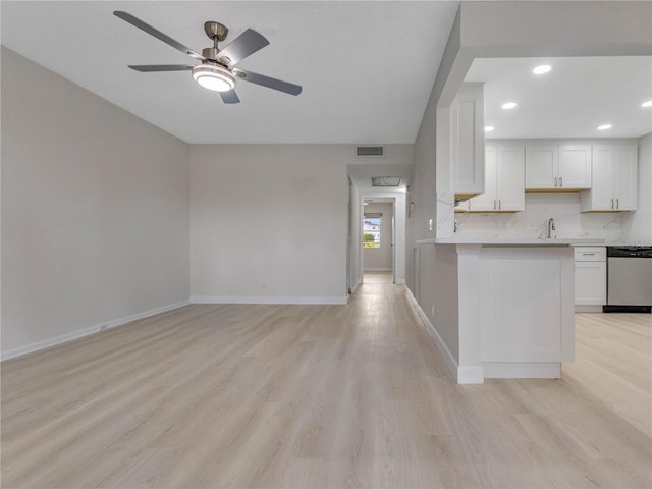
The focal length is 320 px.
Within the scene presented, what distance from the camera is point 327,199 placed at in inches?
208

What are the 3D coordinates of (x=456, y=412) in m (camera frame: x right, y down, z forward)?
(0.73, 0.93, 1.79)

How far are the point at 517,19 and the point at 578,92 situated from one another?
75.1 inches

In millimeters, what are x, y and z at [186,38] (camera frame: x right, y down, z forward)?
(-1104, -1638, 2570)

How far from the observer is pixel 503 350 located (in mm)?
2230

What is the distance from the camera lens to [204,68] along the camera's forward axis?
2330 mm

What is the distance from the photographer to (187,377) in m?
2.28

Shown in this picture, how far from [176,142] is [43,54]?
2.26 m

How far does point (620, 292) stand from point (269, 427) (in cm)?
524

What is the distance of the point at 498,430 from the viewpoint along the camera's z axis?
1.61 metres

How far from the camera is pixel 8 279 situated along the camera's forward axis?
2.65 metres

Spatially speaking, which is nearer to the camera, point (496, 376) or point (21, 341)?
point (496, 376)

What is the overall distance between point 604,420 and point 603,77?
3087 millimetres

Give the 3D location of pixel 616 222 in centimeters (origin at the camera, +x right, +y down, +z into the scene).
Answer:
(448, -34, 498)

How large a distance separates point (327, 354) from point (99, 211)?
2924 millimetres

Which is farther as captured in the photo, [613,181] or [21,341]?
[613,181]

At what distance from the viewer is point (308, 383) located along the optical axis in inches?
85.9

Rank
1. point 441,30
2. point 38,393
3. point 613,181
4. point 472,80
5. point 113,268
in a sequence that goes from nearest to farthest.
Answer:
1. point 38,393
2. point 441,30
3. point 472,80
4. point 113,268
5. point 613,181

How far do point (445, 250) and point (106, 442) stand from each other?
2454mm

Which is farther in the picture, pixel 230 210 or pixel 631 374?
pixel 230 210

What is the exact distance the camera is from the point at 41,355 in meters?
2.74

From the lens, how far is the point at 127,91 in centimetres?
348

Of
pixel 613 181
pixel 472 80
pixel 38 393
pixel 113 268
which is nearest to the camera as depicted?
pixel 38 393
